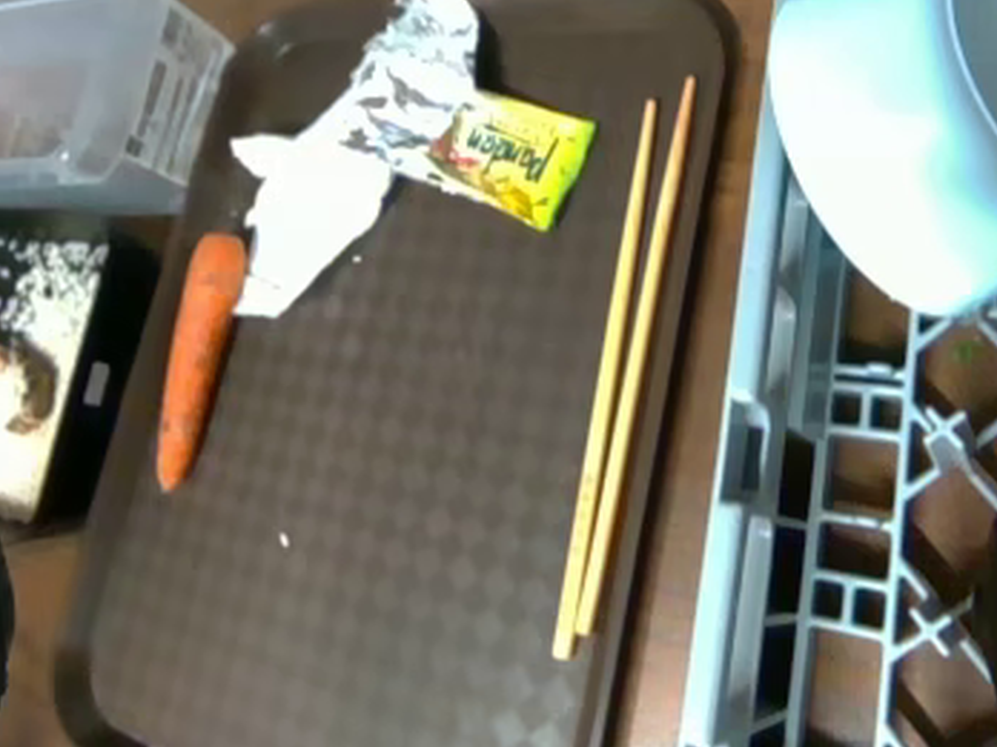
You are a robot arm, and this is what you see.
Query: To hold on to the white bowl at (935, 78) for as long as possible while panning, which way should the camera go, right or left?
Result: right
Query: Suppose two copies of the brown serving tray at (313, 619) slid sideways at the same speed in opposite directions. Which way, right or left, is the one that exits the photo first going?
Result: left
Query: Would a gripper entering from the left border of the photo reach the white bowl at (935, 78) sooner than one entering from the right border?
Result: no
